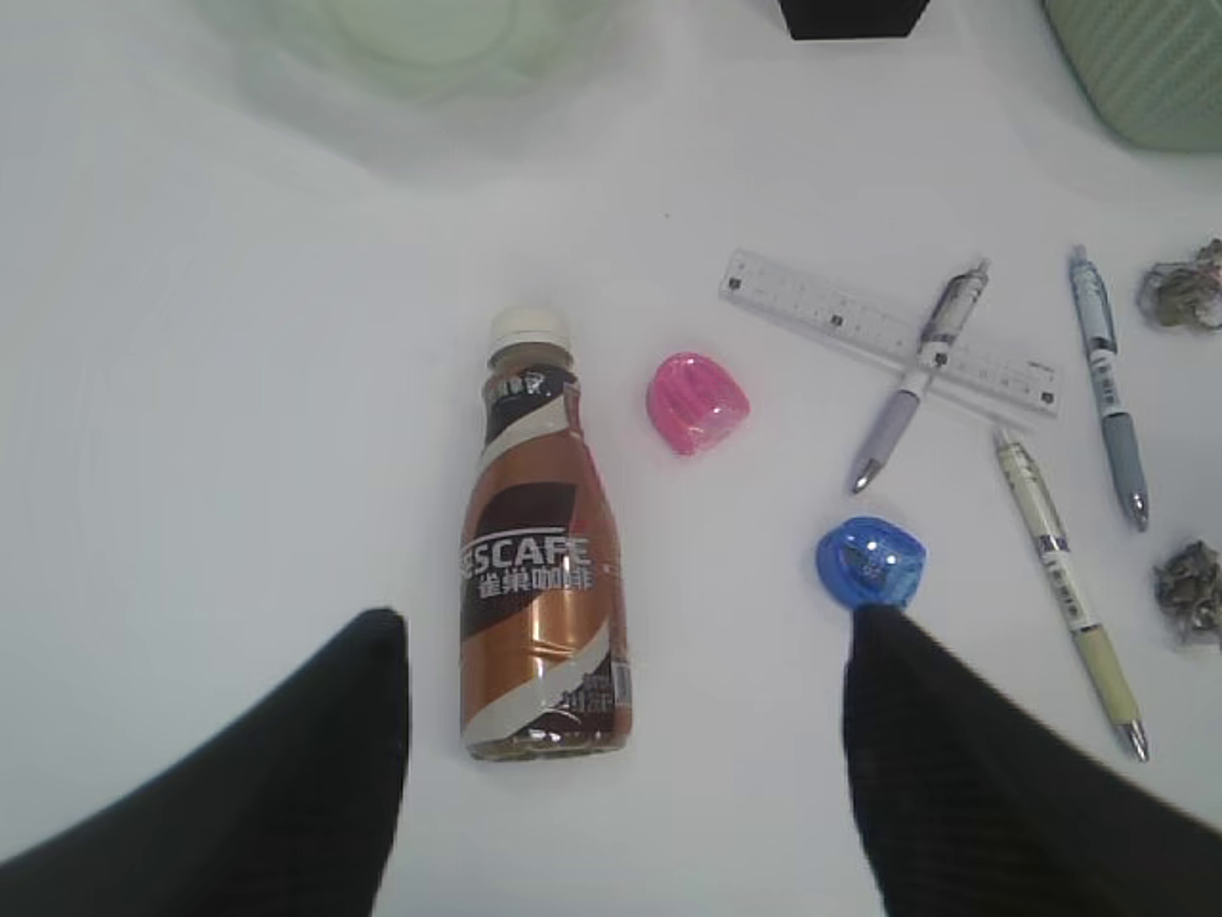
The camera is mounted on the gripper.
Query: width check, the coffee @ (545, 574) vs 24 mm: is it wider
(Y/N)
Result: Y
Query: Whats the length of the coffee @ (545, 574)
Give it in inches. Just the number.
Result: 6.4
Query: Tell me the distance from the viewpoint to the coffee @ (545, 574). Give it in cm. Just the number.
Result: 30.8
